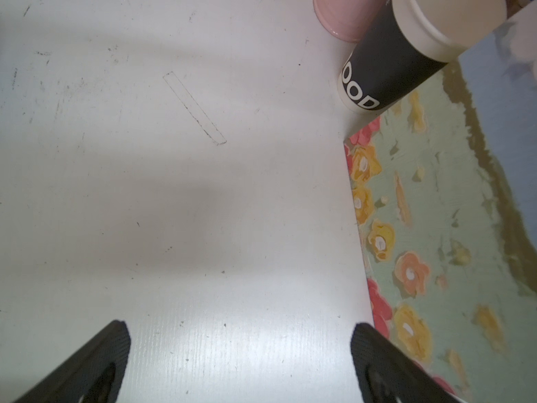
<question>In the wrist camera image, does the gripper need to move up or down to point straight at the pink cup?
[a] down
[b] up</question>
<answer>[b]</answer>
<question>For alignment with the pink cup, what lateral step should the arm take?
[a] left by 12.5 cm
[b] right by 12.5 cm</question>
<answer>[b]</answer>
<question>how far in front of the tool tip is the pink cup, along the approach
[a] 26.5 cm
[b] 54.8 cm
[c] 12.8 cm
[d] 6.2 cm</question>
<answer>[a]</answer>
